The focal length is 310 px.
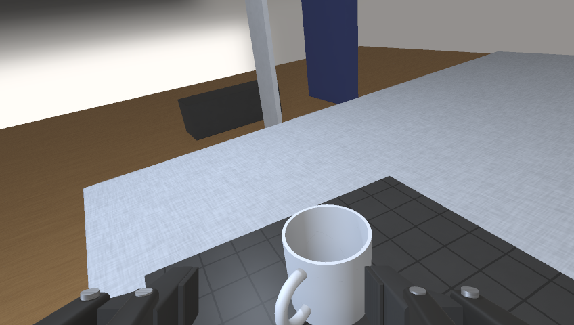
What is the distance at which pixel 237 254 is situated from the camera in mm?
368

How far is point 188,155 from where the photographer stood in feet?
2.128

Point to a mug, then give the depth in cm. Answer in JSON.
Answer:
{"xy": [324, 281], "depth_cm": 24.5}

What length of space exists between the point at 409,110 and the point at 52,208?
6.682ft

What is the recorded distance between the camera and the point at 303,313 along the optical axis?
263 mm

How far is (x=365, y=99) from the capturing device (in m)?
0.853

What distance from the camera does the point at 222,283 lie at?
0.332 meters

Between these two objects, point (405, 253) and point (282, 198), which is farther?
point (282, 198)

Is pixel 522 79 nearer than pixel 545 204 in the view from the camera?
No

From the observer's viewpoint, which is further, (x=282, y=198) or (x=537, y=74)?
(x=537, y=74)

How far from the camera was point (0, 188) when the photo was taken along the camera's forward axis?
2136 millimetres

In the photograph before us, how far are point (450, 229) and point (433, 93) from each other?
1.872 feet

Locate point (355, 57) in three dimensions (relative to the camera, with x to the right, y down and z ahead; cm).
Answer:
(60.3, -92.7, 270.5)

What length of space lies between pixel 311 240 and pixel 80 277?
1.371m

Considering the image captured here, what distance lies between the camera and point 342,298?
0.834 ft

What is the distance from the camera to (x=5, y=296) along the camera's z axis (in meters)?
1.235

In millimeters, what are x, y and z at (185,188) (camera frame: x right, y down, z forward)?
(-175, 45, 526)

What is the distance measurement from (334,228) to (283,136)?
39.3 centimetres
